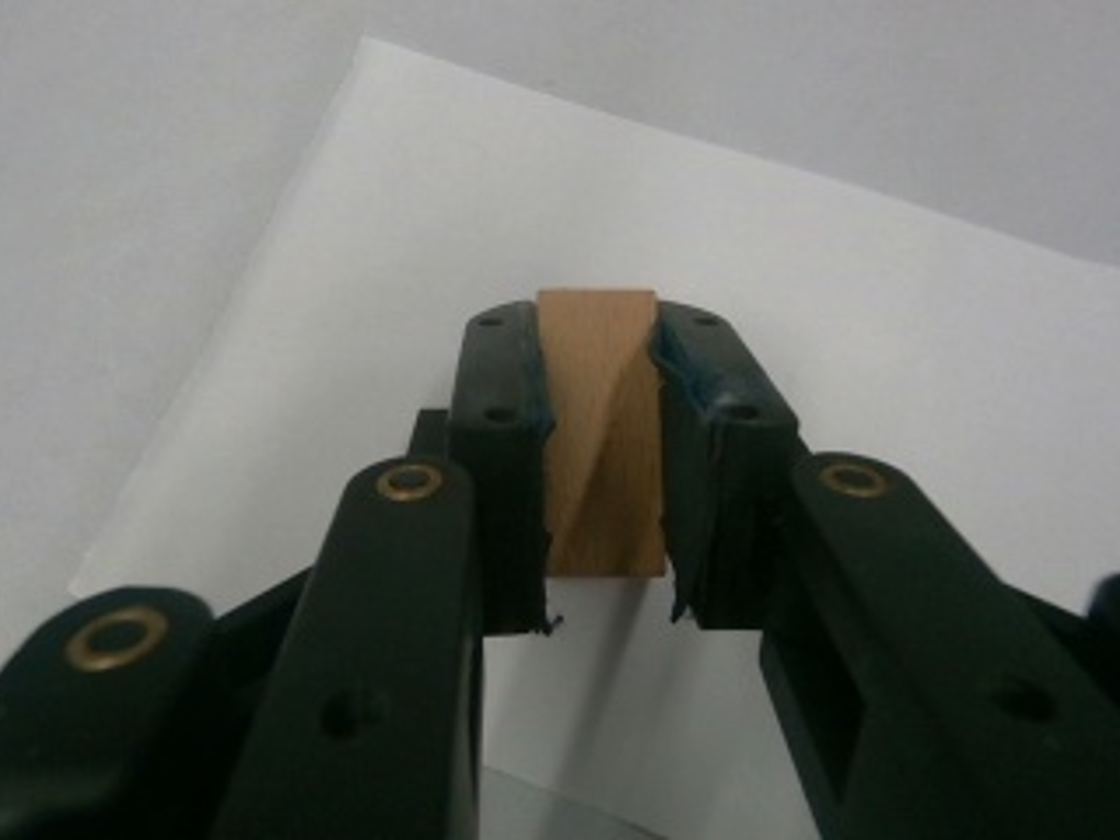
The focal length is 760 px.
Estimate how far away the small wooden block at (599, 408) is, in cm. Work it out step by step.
Physical size ~ 3.8 cm
Endpoints: (596, 290), (605, 574)
Size in the image = sqrt((605 - 596)**2 + (574 - 290)**2) = 284 px
Distance = focal length * physical size / size in the image = 760 * 3.8 / 284 = 10.2 cm
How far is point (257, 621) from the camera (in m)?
0.070
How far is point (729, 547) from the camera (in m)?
0.084
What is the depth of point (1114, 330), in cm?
11.5
